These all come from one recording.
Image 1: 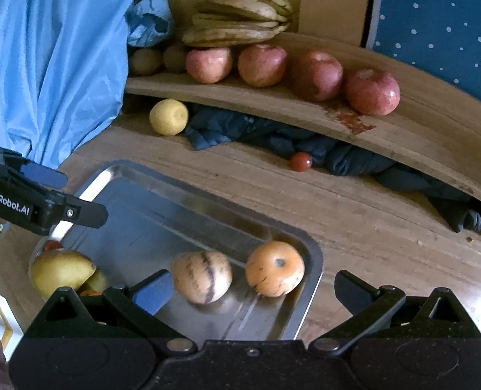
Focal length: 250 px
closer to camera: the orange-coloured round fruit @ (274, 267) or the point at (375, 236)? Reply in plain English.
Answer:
The orange-coloured round fruit @ (274, 267), I think.
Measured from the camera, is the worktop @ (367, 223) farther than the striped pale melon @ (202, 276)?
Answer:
yep
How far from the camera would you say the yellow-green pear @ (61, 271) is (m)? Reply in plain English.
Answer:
That's 0.192 m.
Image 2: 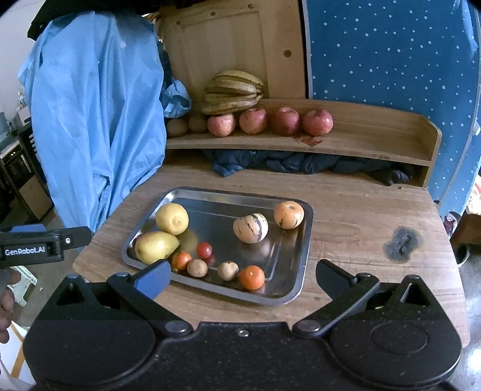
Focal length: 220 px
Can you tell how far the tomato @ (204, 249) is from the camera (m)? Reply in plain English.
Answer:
Looks like 0.342 m.
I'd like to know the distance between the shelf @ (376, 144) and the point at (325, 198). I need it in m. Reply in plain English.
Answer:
Around 0.182 m.
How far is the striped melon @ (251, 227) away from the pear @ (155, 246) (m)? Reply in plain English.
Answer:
Roughly 0.148 m in a straight line.
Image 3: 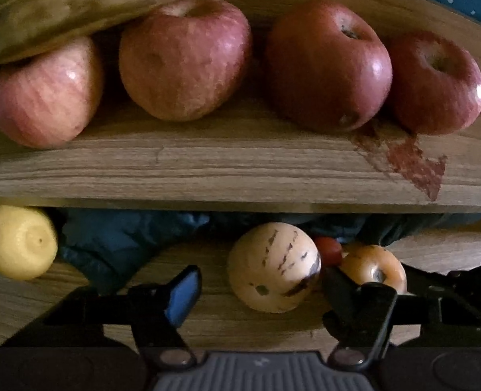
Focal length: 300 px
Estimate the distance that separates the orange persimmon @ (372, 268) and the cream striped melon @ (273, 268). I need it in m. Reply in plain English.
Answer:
About 0.060 m, straight-line.
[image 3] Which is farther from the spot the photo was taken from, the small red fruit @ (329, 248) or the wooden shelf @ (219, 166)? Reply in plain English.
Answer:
The small red fruit is farther.
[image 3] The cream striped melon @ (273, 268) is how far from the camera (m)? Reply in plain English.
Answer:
Somewhere near 0.142 m.
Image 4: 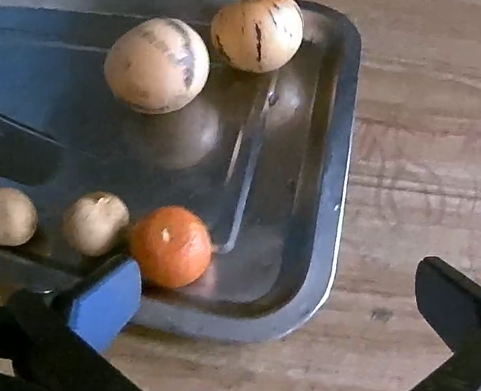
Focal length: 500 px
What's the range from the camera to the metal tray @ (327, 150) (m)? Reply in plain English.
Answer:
Approximately 0.240 m.
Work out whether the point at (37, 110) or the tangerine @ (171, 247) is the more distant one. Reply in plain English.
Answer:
The farther one is the point at (37, 110).
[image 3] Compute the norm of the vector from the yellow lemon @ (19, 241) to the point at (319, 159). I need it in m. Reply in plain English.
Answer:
Around 0.179 m.
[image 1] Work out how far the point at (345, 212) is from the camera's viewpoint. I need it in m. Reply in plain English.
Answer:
The camera is 0.269 m from the point at (345, 212).
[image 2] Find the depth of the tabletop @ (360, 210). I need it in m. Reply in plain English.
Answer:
About 0.379 m.
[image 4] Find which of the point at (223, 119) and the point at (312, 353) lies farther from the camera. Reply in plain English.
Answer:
The point at (223, 119) is the more distant one.
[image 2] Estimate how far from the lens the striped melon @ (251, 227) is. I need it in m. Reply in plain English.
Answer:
The camera is 0.331 m from the striped melon @ (251, 227).
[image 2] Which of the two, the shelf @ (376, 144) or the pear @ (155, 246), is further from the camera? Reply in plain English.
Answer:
The shelf, I'd say.
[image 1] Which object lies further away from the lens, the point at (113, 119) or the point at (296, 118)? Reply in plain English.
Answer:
The point at (113, 119) sits farther back.
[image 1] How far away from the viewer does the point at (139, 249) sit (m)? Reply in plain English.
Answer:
I'd estimate 0.252 m.
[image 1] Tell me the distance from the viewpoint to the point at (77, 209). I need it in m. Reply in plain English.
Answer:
The camera is 0.156 m from the point at (77, 209).
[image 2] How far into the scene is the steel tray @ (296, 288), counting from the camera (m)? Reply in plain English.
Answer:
0.275 m from the camera.
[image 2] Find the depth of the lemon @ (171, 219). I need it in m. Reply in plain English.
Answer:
The lemon @ (171, 219) sits about 0.360 m away.
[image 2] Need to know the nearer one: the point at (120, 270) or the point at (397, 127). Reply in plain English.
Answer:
The point at (120, 270), it seems.
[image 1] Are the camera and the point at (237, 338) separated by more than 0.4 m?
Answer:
nope
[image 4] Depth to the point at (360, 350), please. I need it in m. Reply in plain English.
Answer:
I'd estimate 0.198 m.
